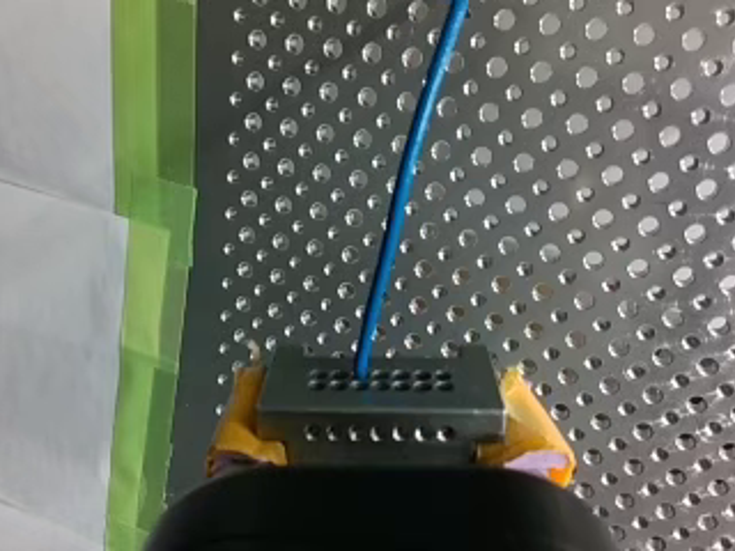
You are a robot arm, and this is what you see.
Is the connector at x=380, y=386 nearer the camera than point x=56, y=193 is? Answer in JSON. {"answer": true}
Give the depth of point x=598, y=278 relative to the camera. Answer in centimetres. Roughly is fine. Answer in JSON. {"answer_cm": 33}
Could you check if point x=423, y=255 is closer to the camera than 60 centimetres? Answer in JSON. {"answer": true}
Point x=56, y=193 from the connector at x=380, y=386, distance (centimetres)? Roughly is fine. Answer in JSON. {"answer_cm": 35}
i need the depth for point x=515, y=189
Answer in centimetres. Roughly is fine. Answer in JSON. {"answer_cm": 33}
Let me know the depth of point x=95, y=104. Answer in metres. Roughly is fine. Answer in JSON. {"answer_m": 0.39}
